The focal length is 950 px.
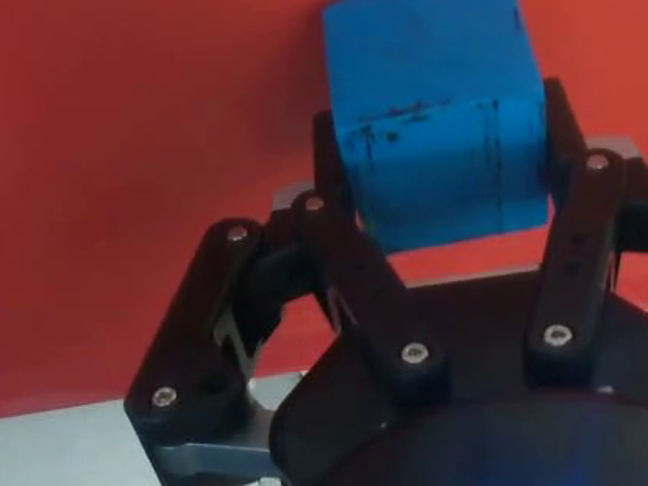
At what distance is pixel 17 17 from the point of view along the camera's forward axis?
0.789 ft

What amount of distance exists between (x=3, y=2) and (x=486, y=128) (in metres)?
0.12

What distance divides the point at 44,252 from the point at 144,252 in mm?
32

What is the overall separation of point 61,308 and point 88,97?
0.10 metres

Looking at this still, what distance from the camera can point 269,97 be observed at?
273 mm

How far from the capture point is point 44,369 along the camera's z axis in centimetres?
36.5

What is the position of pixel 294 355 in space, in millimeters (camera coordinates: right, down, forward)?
(-12, 44, 373)

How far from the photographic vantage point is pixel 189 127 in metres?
0.28

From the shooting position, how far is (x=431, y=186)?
8.47 inches

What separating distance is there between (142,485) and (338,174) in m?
0.30

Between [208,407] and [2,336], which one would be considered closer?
[208,407]

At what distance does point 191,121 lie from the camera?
0.905 ft

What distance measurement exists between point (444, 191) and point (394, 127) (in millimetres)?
21

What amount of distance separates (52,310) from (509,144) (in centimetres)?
19.4

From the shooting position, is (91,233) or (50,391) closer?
(91,233)

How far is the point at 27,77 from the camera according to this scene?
0.26 metres

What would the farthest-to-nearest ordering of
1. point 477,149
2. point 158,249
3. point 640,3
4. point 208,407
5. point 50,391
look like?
1. point 50,391
2. point 158,249
3. point 640,3
4. point 477,149
5. point 208,407

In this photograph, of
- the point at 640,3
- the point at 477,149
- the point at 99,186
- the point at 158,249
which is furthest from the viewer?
the point at 158,249

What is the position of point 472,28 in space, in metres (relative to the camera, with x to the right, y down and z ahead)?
(0.034, -0.050, 0.222)

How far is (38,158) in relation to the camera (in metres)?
0.28

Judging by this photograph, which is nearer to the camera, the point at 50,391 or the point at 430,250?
the point at 430,250

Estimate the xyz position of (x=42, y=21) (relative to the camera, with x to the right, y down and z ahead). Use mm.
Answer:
(-71, -56, 242)

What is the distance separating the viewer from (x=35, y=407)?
378 mm
